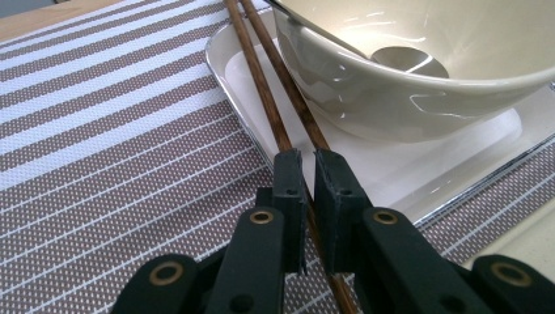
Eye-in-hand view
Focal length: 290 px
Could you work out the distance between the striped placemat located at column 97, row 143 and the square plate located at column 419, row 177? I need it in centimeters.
16.6
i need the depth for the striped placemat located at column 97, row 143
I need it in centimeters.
15.1
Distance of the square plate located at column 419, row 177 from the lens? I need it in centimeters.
13.7
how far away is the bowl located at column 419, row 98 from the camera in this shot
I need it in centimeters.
8.8
